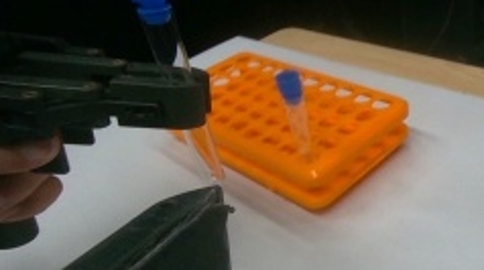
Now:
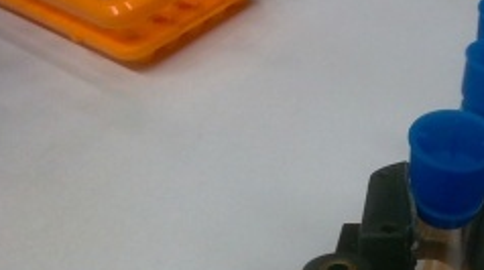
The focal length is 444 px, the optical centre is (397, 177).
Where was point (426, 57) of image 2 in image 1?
out of view
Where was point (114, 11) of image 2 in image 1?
[314, 174]
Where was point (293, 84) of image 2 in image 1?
[452, 229]
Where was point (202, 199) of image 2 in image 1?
out of view
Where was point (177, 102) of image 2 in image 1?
[355, 245]
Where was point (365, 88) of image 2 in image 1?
out of view
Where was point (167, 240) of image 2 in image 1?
out of view
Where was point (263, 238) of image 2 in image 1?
out of view
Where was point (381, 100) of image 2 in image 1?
out of view
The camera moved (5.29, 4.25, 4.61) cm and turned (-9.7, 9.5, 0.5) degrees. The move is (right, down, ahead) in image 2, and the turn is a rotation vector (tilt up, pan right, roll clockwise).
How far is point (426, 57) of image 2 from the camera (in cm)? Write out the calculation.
In image 1: out of view, so can't triangulate
Depth ≈ 30.8 cm
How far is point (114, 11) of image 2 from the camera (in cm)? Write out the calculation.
In image 1: (314, 174)
Lens distortion: small
Corrected for the turn = (314, 174) rotated by (9.7, -9.5, -0.5) degrees = (232, 97)
Parallax in x = 232 - 114 = 118 px
Pixels from centre = 232 - 397 = -165 px
Depth = (focal length · move right - pixels from centre · move ahead) / parallax = (444 · 5.29 - (-165) · 4.61) / 118 = (2348.76 - (-760.65)) / 118 = 3109.41 / 118 = 26.4 cm
